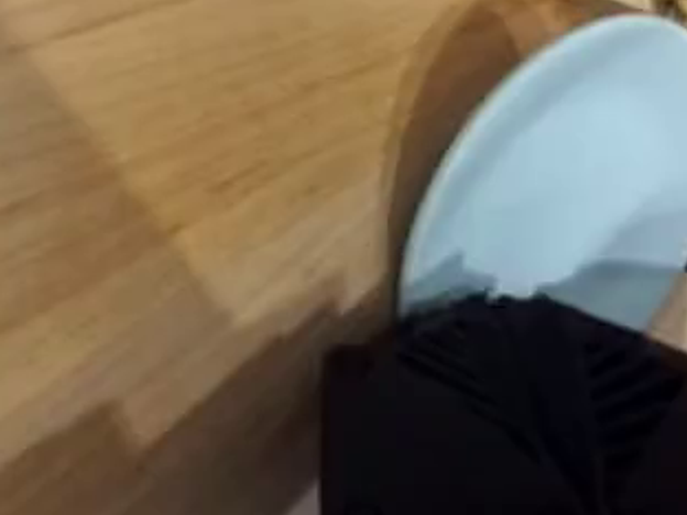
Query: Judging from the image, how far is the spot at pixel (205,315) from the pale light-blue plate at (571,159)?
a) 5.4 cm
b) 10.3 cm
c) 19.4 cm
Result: b
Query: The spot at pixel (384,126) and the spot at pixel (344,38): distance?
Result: 2.4 cm
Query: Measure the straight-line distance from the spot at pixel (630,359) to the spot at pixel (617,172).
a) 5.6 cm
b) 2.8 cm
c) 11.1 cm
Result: a
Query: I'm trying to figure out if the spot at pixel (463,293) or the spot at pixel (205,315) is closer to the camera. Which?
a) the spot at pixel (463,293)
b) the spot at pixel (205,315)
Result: b
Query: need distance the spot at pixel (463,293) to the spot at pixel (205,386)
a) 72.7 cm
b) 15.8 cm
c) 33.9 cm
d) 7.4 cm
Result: d
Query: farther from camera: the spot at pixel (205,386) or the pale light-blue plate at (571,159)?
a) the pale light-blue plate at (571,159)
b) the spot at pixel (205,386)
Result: a
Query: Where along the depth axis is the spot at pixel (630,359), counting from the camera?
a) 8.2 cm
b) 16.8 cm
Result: b
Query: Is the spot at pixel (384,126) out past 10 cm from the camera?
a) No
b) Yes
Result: b
